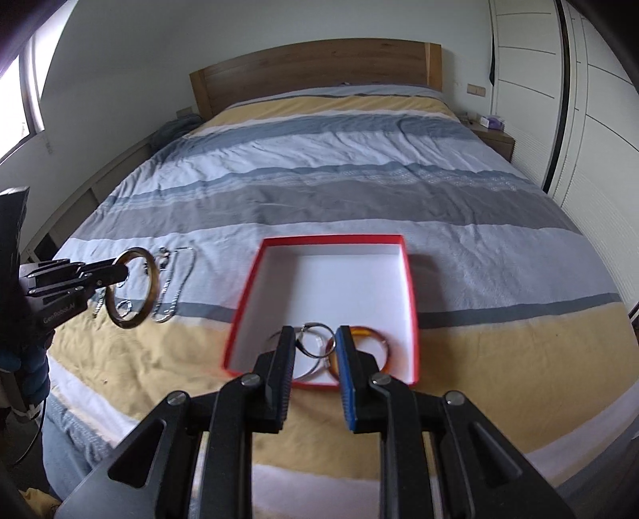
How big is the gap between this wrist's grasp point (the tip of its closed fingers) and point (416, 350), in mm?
138

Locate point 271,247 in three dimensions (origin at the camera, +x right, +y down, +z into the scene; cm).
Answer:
(-6.7, -3.2, 37.0)

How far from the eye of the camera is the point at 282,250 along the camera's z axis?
1.221 feet

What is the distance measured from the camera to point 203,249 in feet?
1.38

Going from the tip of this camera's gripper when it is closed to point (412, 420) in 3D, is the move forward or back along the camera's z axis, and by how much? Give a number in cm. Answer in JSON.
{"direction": "back", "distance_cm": 7.6}

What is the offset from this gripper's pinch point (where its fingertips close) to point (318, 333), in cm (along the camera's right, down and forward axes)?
(0.2, 4.2, 15.9)

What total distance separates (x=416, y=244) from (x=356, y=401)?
33.3cm

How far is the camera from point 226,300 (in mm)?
334

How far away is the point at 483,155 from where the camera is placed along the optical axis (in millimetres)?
626

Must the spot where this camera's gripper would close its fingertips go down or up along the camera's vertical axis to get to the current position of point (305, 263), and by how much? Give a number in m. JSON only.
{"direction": "up", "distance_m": 0.044}

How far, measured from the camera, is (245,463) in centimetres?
4.2

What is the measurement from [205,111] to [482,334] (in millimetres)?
2150

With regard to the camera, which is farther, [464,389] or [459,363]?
[459,363]

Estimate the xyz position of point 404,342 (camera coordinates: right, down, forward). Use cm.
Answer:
(10.2, 8.5, 26.1)

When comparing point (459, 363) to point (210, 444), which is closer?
point (210, 444)

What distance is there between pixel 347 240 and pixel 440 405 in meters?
0.30

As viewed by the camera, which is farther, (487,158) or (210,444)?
(487,158)

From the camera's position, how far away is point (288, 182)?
0.56 metres

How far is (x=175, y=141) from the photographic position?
1.15m

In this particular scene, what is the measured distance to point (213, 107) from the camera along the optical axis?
1499 millimetres

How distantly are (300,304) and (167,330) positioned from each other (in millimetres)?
202

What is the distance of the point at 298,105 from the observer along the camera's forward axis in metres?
1.16

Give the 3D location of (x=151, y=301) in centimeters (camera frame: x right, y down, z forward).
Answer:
(-13.6, 2.7, 17.0)

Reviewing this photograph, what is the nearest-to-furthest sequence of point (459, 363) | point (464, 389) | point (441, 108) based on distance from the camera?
point (464, 389)
point (459, 363)
point (441, 108)

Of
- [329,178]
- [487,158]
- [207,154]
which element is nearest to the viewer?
[329,178]

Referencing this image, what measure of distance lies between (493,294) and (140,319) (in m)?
0.41

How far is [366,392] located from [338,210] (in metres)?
0.40
